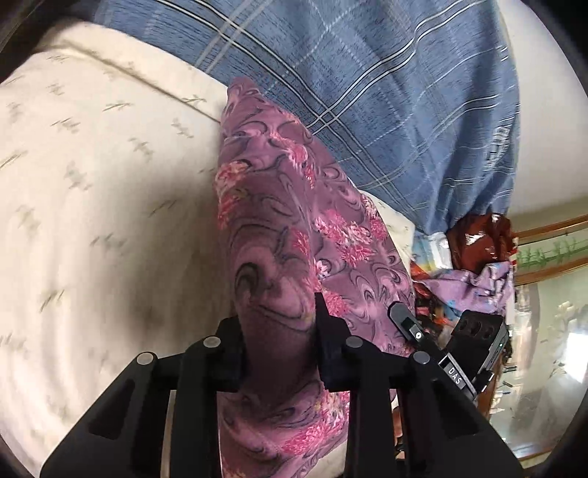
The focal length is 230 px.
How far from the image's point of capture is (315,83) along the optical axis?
7.63 inches

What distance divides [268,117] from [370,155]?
214 mm

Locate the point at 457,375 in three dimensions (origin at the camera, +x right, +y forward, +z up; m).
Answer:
(0.176, 0.148, -0.136)

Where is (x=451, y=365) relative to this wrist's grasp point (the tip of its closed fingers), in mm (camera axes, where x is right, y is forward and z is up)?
(170, 27, -92)

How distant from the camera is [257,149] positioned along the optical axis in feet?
0.402

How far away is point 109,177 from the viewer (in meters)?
0.144

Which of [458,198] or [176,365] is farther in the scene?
[458,198]

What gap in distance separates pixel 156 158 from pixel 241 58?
124 millimetres

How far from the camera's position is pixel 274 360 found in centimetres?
8.3

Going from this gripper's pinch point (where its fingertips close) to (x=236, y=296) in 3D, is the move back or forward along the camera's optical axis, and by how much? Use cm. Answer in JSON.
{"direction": "back", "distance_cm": 3.5}

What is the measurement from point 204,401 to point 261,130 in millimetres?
145

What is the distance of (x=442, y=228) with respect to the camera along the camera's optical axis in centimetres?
48.6

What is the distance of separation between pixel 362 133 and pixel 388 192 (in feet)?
0.522

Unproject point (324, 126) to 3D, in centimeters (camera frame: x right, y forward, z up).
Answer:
(4.8, 24.7, 14.1)

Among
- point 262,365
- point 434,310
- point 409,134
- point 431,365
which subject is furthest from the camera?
point 434,310

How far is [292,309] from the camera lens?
0.088m

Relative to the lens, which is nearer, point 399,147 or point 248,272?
point 248,272

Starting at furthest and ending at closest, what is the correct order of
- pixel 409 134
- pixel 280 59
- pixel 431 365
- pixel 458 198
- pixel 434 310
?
pixel 434 310 → pixel 458 198 → pixel 409 134 → pixel 280 59 → pixel 431 365

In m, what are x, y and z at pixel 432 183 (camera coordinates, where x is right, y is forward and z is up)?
(0.281, 0.353, 0.111)

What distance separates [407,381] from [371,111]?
0.919 feet

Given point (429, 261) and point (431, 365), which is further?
point (429, 261)

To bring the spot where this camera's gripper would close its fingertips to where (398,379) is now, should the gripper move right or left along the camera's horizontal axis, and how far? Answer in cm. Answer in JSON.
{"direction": "right", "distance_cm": 4.2}

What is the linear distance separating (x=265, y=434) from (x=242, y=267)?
83 millimetres

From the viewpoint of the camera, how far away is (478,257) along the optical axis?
1.424ft

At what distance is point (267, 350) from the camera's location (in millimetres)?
84

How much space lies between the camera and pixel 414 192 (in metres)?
0.380

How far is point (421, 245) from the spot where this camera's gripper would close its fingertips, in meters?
0.527
